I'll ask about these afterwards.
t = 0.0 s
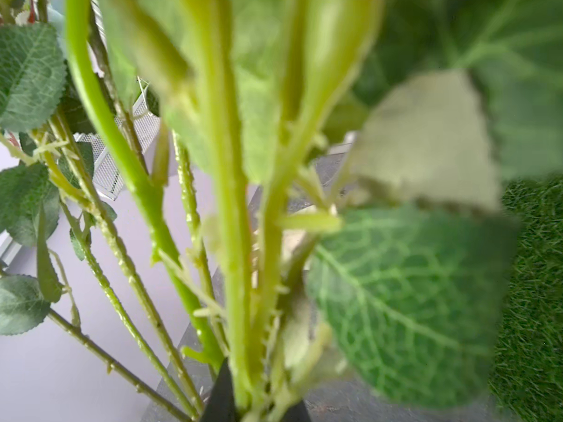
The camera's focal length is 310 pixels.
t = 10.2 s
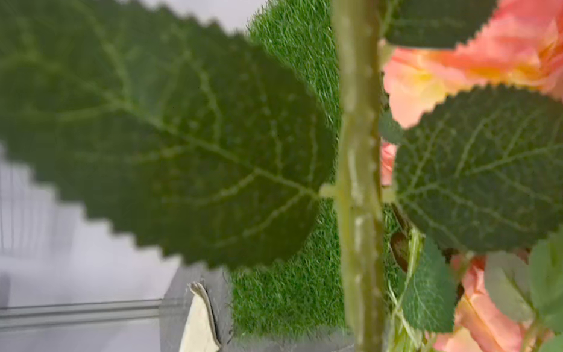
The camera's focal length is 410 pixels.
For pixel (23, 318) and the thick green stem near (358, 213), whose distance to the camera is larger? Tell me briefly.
Of the two, pixel (23, 318) and the thick green stem near (358, 213), the farther is pixel (23, 318).
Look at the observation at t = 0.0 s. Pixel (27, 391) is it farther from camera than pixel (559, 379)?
Yes.
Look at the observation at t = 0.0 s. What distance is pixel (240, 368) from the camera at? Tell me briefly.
From where the picture was taken, pixel (240, 368) is about 6.9 centimetres away.
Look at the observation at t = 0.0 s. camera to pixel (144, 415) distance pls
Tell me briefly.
Pixel (144, 415) is at a depth of 66.0 centimetres.
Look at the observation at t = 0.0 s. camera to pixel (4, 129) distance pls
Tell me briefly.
The distance between the lens and pixel (4, 129) is 11.6 centimetres.
